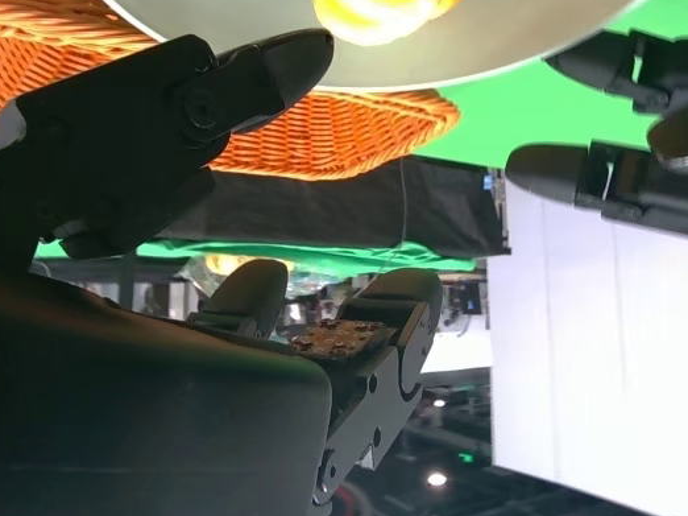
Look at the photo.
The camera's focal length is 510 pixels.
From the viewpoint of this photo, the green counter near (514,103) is 20.5 inches away.
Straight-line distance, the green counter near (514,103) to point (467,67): 11.8 inches.
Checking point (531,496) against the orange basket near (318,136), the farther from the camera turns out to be point (531,496).
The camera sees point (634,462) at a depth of 80.6 inches.
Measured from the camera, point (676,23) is 14.6 inches away.
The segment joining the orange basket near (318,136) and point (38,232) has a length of 16.4 inches.
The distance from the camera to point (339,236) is 39.3 inches.
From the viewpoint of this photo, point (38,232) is 2.6 inches away.
